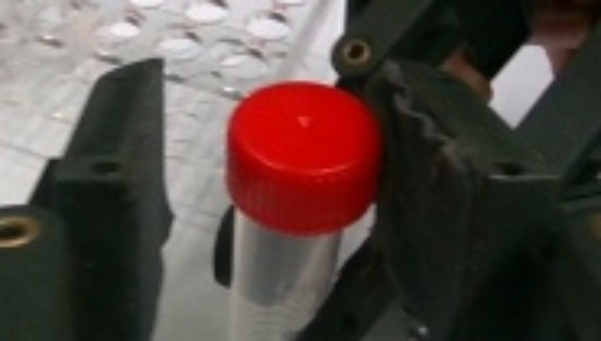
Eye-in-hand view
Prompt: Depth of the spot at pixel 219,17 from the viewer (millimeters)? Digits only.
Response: 255

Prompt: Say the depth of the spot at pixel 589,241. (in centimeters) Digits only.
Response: 6.7

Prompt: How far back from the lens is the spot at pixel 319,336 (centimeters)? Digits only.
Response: 11.6

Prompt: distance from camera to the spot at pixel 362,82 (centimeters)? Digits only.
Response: 13.2

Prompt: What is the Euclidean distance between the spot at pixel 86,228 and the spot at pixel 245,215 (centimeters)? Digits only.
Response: 2.8

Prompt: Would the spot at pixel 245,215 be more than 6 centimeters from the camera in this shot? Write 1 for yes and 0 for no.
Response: 1

